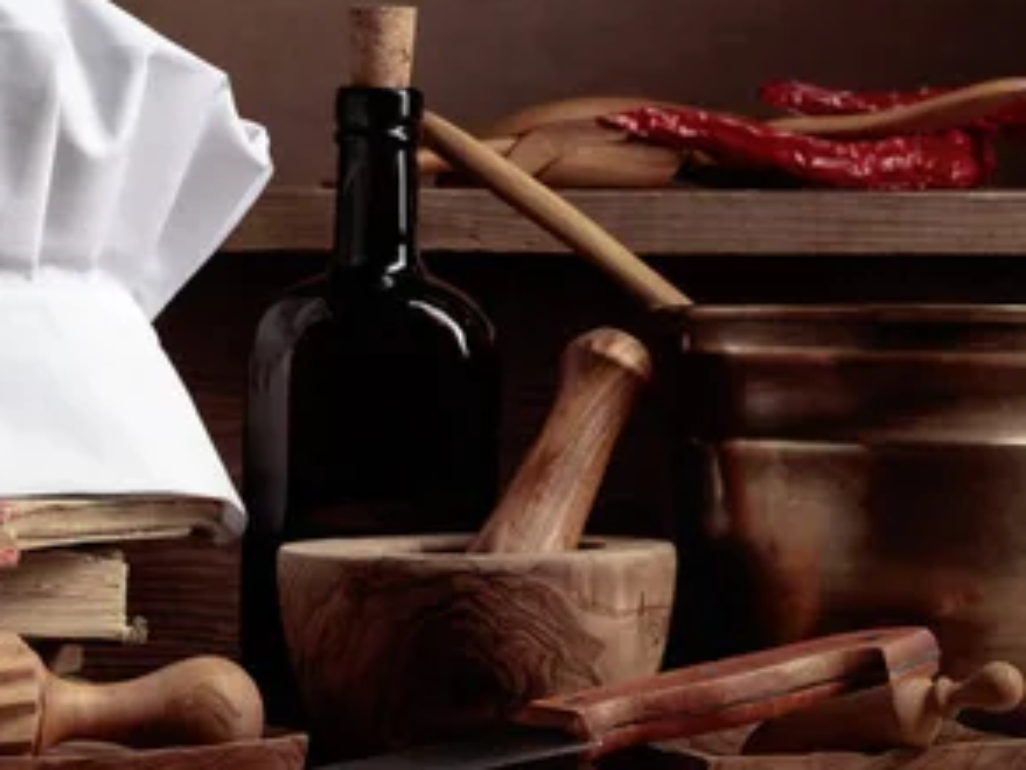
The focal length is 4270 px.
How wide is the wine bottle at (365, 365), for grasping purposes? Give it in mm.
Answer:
104 mm
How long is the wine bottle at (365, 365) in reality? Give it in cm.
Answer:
30.1 cm
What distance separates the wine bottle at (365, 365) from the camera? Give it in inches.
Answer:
70.6 in
